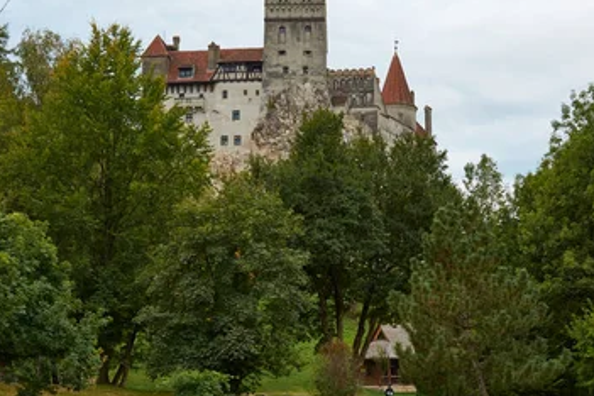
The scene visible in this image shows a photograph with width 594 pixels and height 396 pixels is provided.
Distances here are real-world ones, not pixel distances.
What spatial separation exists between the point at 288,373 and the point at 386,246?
11772 millimetres

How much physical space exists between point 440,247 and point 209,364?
38.5 feet

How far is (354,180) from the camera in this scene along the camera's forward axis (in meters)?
49.8

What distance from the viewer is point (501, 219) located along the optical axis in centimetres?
5020

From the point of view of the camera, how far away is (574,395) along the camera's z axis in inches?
1896

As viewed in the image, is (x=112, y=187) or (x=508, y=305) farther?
(x=112, y=187)

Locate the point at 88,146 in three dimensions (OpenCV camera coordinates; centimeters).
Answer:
(-862, -215, 4593)

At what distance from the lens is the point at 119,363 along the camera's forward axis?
51684 mm

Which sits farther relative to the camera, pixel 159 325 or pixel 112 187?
pixel 112 187

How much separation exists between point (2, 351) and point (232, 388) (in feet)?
32.9

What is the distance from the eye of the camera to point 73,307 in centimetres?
3500

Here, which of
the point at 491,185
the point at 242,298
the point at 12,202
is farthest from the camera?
the point at 491,185

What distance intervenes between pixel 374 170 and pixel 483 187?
14.3 metres

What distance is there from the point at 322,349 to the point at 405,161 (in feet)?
44.8

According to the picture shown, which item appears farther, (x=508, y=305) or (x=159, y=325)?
(x=159, y=325)

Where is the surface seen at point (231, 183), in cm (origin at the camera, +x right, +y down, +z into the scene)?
(-245, -54, 4088)

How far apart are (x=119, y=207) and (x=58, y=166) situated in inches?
118

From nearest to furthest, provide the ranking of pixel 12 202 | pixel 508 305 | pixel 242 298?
pixel 508 305 < pixel 242 298 < pixel 12 202

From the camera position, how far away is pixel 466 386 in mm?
30028

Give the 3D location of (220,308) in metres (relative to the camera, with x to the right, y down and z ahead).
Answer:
(-2.71, 3.97, 39.32)

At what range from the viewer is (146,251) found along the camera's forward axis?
45.3 metres

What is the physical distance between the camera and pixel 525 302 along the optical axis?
2939 cm

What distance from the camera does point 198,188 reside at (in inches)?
1875
